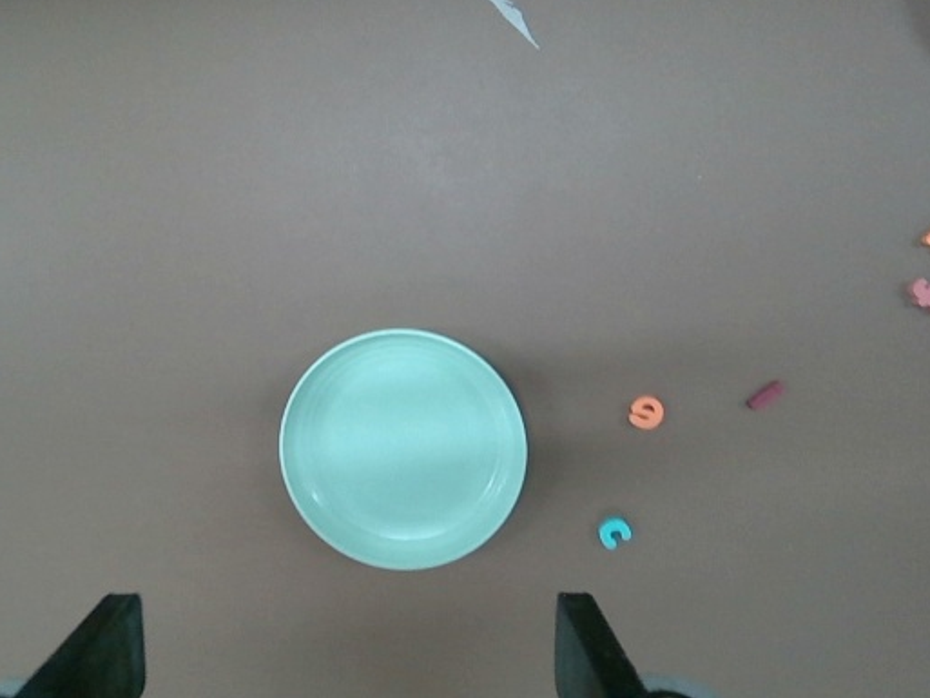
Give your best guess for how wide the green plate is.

The true width of the green plate is 198 mm.

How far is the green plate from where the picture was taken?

Looking through the camera, the green plate is about 581 mm away.

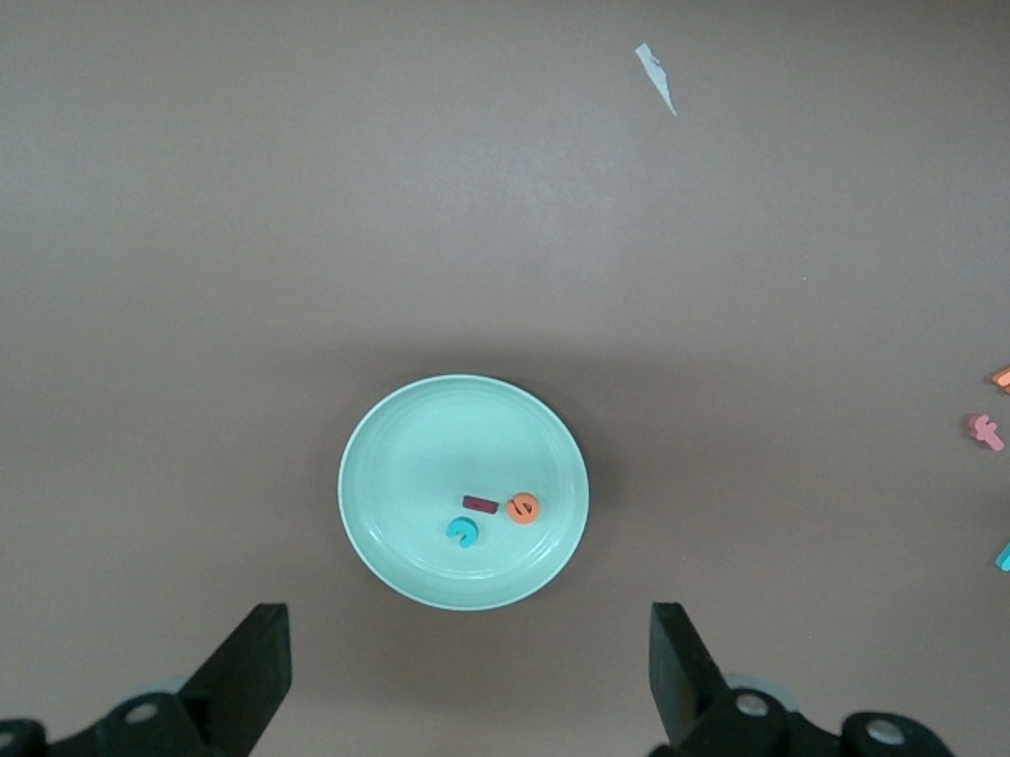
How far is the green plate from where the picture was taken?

Looking through the camera, the green plate is about 496 mm away.

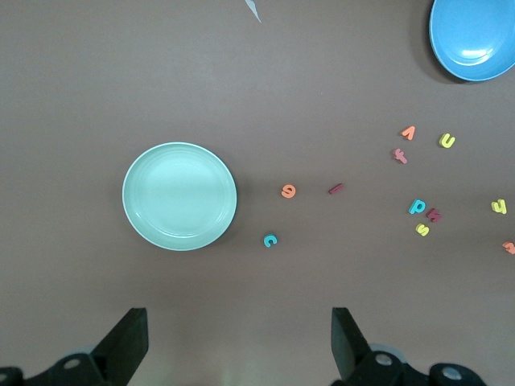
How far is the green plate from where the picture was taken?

Looking through the camera, the green plate is about 571 mm away.

